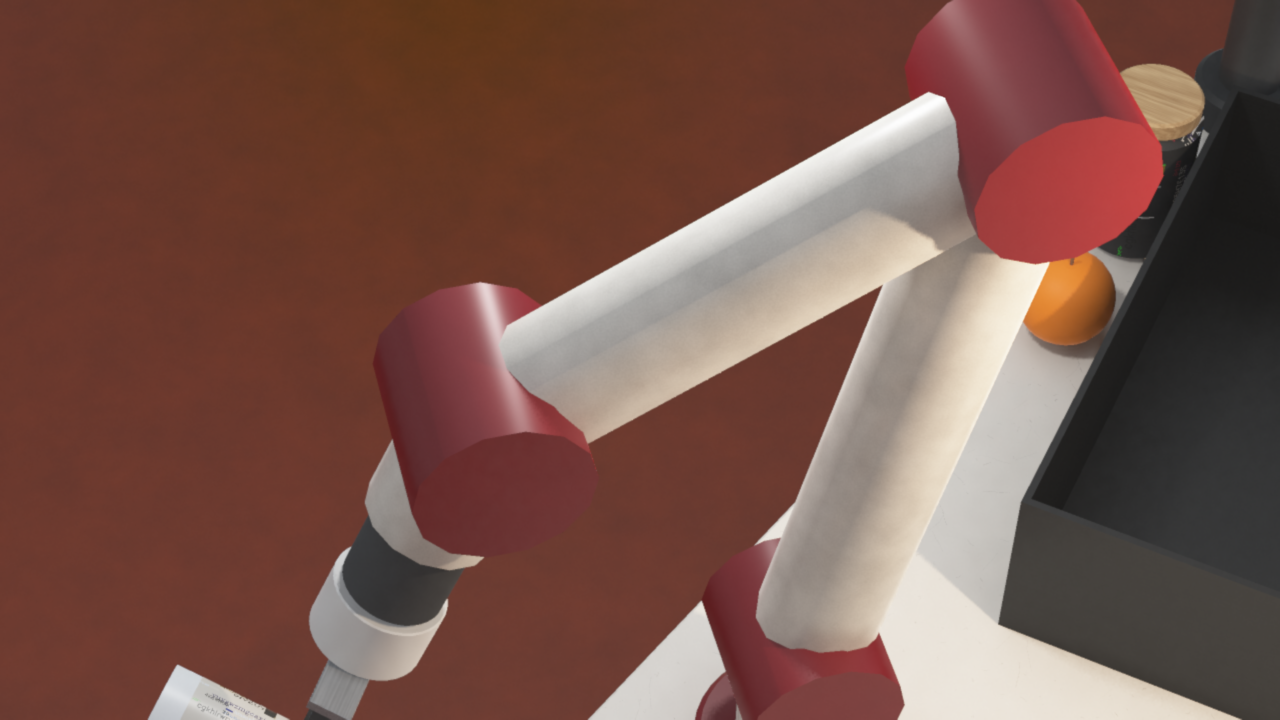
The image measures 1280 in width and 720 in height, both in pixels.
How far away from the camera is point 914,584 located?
63.87 inches

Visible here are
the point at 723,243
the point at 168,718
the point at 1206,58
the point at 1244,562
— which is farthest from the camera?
the point at 1206,58

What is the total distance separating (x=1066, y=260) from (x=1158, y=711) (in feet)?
1.05

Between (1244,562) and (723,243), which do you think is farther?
(1244,562)

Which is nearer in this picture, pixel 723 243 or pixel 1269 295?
pixel 723 243

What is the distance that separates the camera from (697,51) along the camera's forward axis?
2.97 meters

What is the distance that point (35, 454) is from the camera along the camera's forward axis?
256.8cm

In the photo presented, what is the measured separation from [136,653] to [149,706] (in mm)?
61

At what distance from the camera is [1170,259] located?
1.73 m

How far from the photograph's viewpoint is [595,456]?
2573 millimetres

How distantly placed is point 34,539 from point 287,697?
0.31 metres

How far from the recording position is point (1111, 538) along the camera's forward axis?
4.917 ft

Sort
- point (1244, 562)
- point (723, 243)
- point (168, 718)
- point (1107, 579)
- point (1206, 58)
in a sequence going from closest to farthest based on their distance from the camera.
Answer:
1. point (723, 243)
2. point (168, 718)
3. point (1107, 579)
4. point (1244, 562)
5. point (1206, 58)

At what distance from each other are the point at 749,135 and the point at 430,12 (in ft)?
1.36

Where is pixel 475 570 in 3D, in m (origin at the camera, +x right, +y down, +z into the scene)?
(-0.156, 0.199, 2.478)

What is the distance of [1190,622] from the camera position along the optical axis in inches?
59.75

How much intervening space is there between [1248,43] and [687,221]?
102.8 cm

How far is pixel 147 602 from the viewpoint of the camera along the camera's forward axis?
2.45 metres

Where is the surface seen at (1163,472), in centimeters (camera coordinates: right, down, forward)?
(33.6, 7.2, 168.0)

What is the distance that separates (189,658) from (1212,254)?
3.490ft

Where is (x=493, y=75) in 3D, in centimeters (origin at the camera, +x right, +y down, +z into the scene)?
(-16.4, -31.9, 294.2)

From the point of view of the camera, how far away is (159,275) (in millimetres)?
2731

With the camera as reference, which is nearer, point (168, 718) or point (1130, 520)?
point (168, 718)
